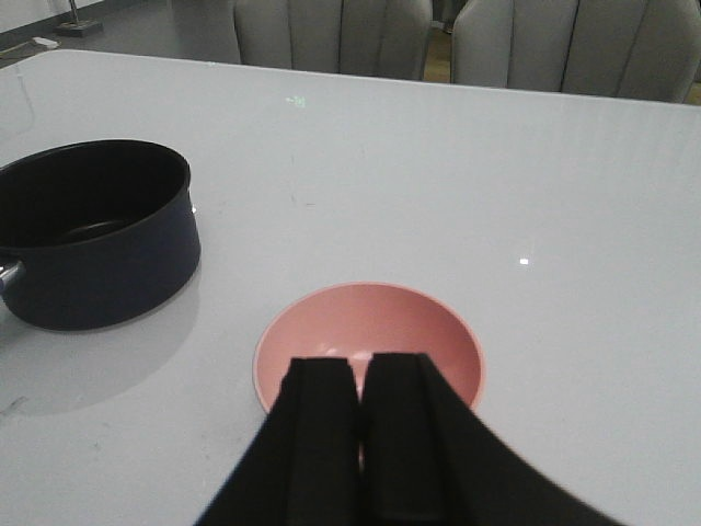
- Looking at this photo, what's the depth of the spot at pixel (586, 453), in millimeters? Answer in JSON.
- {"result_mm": 326}
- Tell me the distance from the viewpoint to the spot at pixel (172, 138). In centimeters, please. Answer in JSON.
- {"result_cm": 69.9}
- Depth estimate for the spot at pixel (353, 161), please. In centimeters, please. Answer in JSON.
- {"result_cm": 63.7}
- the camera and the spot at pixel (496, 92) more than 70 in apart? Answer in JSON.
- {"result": false}
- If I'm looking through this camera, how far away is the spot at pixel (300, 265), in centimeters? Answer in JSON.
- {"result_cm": 47.5}
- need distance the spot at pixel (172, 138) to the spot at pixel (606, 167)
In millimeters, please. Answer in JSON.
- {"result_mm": 527}
